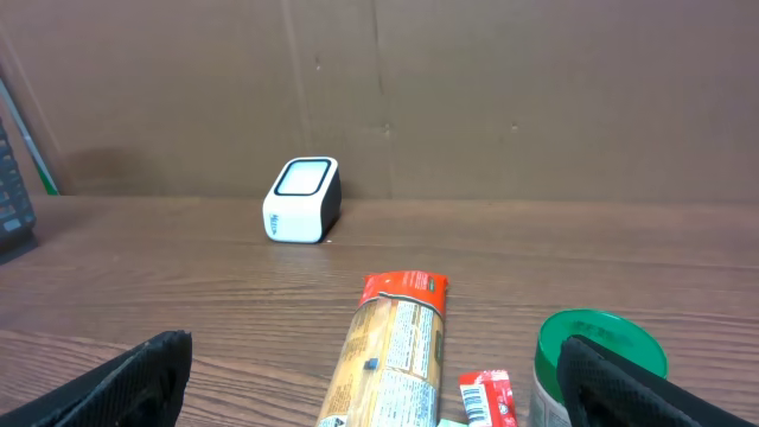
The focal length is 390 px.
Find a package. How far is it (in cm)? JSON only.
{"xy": [383, 389], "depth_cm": 26.5}
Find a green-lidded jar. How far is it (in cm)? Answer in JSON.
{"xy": [610, 330], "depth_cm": 22.9}
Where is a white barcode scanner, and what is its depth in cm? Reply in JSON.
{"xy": [304, 197], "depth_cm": 53.2}
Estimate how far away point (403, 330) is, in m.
0.315
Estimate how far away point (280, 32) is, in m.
0.590
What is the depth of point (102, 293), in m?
0.480
